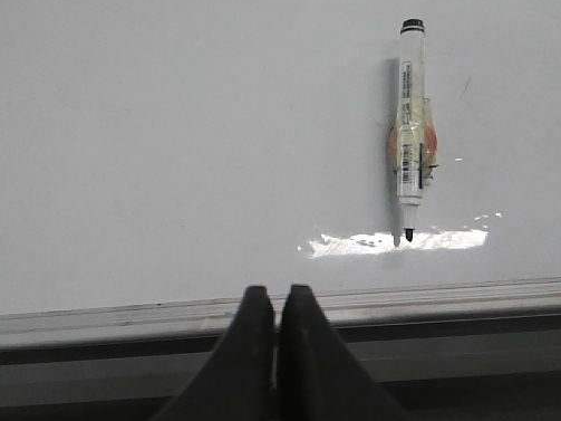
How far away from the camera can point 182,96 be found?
353 mm

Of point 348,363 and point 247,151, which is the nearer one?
point 348,363

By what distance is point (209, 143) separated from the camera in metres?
0.348

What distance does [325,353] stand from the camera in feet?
0.288

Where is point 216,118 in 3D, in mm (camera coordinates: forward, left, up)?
(351, 41, 59)

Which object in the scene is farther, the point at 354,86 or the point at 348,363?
the point at 354,86

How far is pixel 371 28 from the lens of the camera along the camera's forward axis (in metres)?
0.363

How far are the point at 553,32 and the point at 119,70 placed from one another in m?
0.289

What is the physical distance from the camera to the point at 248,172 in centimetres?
34.5

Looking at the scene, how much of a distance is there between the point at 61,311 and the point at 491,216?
0.265 m

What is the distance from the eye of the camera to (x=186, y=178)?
344 millimetres

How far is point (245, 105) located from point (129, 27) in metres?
0.096

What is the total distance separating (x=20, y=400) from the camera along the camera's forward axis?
0.353 metres

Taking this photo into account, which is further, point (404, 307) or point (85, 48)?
point (85, 48)

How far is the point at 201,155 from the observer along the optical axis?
34.7 cm

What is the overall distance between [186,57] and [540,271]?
259mm

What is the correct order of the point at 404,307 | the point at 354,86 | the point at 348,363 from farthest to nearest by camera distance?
1. the point at 354,86
2. the point at 404,307
3. the point at 348,363

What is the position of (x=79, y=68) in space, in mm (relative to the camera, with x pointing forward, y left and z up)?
(356, 132, 93)

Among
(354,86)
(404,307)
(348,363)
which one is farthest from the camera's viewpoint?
(354,86)

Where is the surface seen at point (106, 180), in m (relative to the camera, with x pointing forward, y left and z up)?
(0.343, 0.109, 0.019)

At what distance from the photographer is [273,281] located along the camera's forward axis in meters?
0.335

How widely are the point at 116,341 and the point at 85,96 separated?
154mm

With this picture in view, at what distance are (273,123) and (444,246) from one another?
13.1 centimetres
